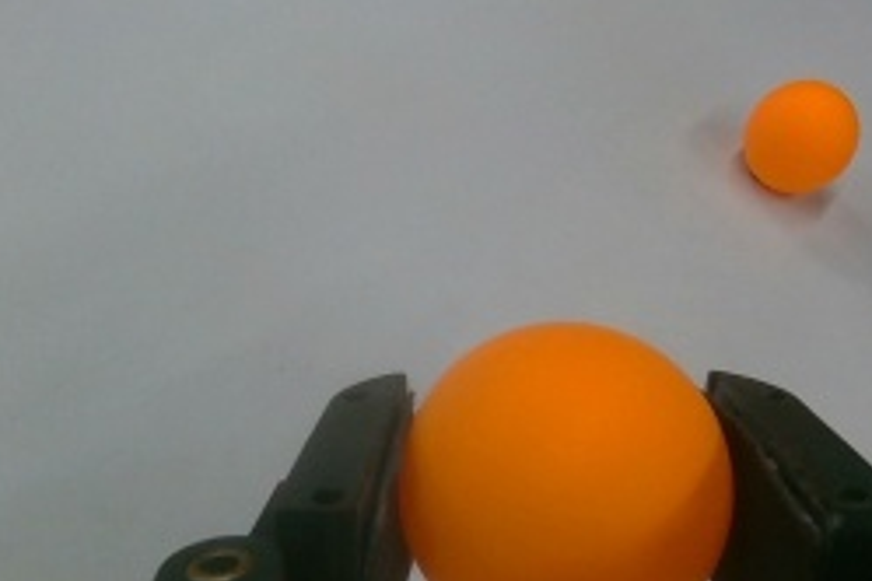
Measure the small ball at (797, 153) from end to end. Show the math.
Actual size ≈ 3.9 cm
Opposite edges: (789, 196), (812, 83)
Size in the image = √((812 - 789)² + (196 - 83)²) = 115 px
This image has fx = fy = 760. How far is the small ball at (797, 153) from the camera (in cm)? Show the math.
Depth = focal length · actual size / size in the image = 760 · 3.9 / 115 = 25.8 cm
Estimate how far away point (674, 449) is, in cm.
7.2
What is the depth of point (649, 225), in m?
0.263
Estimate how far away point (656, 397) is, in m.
0.073
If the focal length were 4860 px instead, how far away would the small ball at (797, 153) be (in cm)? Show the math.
Depth = focal length · actual size / size in the image = 4860 · 3.9 / 115 = 164.8 cm
